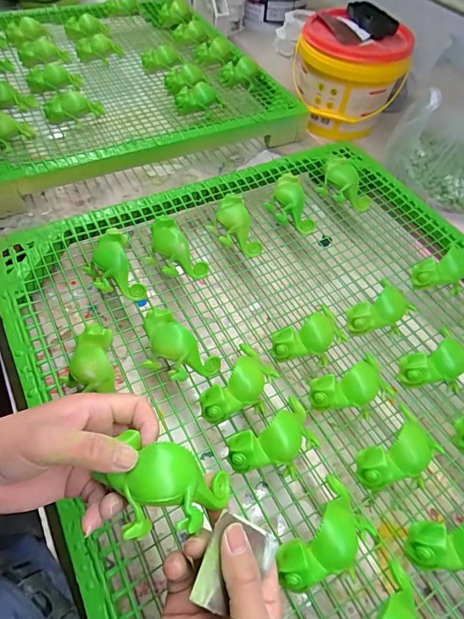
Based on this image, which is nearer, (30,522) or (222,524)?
(222,524)

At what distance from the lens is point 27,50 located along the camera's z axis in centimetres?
71.4

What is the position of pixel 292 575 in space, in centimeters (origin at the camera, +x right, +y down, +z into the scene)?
(4.7, 20.6, 29.3)

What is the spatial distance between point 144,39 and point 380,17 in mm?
635

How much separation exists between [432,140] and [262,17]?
2.242ft

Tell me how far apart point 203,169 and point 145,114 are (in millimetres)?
156

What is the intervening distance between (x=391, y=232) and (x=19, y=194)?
55.7 centimetres

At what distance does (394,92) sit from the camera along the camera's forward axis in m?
0.73

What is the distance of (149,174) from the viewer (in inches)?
26.84

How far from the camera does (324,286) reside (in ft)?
1.67

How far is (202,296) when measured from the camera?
1.572 feet

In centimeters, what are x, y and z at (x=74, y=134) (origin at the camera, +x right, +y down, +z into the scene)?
(-26.8, -29.9, 64.7)

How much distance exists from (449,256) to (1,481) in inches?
20.46

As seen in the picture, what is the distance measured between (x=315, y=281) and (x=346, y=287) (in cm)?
4.2

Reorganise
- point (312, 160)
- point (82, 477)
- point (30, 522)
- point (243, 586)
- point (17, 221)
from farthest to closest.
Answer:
point (312, 160)
point (17, 221)
point (30, 522)
point (82, 477)
point (243, 586)

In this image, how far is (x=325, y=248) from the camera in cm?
54.0

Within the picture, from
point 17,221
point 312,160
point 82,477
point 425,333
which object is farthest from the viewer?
point 312,160

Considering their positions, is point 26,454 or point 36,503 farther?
point 36,503

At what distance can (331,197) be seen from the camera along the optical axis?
0.58 meters

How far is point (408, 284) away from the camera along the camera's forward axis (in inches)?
20.16

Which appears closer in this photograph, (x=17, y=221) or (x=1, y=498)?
(x=1, y=498)

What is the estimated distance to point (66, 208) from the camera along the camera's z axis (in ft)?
2.00

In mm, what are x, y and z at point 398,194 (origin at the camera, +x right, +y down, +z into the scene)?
(267, -184, 608)
